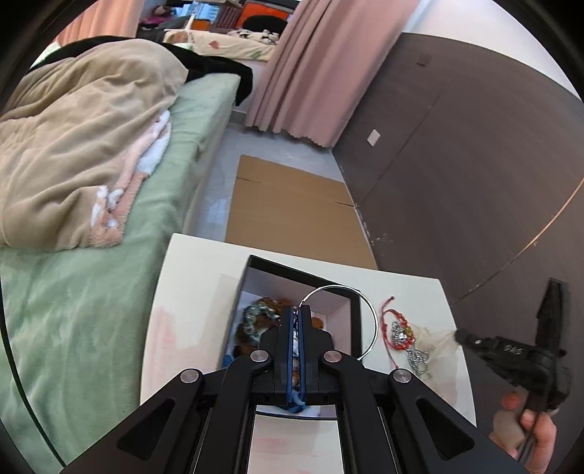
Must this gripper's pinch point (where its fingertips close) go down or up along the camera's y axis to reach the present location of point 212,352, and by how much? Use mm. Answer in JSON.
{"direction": "down", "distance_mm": 49}

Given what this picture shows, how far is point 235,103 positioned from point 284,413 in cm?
136.4

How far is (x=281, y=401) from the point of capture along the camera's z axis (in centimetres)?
6.6

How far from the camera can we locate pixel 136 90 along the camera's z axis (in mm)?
267

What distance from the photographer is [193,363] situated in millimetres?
156

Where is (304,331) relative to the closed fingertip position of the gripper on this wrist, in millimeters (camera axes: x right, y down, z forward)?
(5, -1, -36)

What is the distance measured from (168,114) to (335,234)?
33.50 inches

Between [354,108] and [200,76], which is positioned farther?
[354,108]

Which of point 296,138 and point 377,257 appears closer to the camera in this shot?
point 377,257

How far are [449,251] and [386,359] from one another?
0.62 m

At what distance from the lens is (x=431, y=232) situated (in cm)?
73.7

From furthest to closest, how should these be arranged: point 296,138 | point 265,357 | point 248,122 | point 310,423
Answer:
point 296,138
point 248,122
point 310,423
point 265,357

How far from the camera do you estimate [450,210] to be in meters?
0.66

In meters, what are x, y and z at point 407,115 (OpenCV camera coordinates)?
(0.580, -0.705, 0.876)

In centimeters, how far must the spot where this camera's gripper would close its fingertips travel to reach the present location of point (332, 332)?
9.5

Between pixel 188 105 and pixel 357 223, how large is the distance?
97.4 cm

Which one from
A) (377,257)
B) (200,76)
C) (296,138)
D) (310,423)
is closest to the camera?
(310,423)

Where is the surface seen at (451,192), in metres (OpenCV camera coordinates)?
(0.582, -0.225, 0.659)

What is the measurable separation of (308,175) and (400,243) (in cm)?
67.9

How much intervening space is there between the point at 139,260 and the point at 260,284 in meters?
0.13

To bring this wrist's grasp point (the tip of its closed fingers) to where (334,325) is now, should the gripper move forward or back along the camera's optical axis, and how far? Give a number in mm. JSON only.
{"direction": "forward", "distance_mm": 77}

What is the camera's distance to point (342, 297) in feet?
0.65

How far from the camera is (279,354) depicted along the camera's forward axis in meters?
0.08

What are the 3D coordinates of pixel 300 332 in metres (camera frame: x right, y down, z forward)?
(0.003, 0.035, 0.095)

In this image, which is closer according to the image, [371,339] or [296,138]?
[371,339]

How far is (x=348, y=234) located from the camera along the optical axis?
106.9 centimetres

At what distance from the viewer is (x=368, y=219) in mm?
1128
